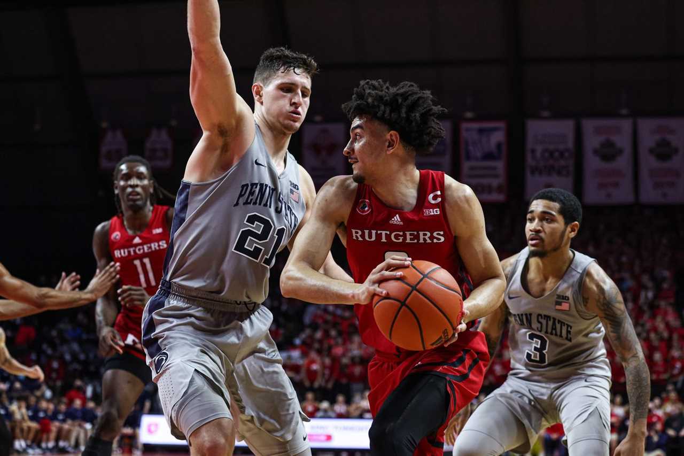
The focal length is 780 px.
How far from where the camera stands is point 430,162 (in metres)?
19.5

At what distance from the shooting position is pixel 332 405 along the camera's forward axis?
46.6ft

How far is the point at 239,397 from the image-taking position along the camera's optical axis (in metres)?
3.95

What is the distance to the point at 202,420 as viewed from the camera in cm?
336

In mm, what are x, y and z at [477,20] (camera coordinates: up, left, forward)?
(4988, -3272, 18797)

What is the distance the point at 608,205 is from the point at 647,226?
1.12m

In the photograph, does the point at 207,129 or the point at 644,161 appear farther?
the point at 644,161

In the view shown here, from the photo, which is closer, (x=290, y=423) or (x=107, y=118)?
(x=290, y=423)

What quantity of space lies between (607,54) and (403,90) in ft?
54.9

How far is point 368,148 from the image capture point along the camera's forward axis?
3904 millimetres

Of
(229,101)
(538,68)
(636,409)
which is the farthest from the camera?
(538,68)

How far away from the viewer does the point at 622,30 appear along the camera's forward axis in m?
18.6

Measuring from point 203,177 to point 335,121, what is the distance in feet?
56.1

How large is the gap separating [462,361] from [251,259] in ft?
3.79

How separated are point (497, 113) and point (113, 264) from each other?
15.8m

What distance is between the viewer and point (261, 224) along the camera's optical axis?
385 cm

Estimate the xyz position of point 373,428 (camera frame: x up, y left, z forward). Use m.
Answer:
(-0.91, -0.14, 3.55)

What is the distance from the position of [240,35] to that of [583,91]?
8805 millimetres

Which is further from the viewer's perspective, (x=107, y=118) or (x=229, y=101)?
(x=107, y=118)

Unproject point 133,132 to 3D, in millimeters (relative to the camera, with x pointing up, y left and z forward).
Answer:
(2541, 5561, 20875)

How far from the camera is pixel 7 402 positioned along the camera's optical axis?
1468cm

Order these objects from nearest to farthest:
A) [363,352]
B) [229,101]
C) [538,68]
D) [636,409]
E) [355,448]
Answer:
[229,101], [636,409], [355,448], [363,352], [538,68]

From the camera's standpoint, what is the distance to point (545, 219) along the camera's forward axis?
16.8 feet
